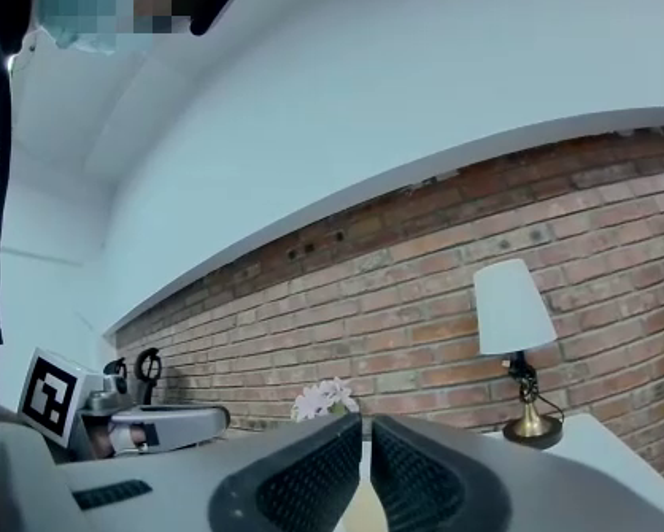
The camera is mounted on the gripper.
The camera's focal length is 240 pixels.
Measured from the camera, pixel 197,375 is 104.3cm away.
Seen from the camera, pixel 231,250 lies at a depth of 87.5cm.
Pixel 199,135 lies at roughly 128.4cm from the camera.
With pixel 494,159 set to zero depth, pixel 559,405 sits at -22.4cm.
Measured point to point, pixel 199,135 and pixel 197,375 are 133.2cm apart.
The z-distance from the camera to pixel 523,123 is 43.8cm.
